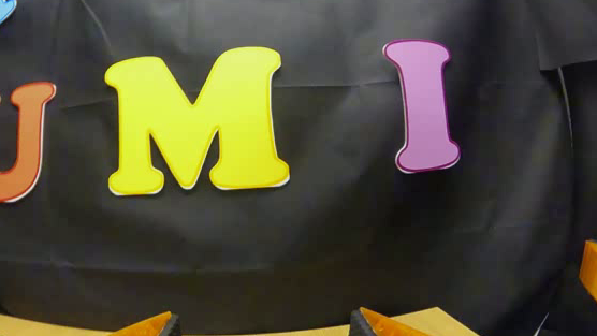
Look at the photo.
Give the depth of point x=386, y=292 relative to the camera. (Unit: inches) Approximately 24.4 inches.
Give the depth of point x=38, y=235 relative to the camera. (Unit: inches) Approximately 20.3 inches.
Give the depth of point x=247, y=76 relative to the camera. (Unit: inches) Approximately 22.3 inches.
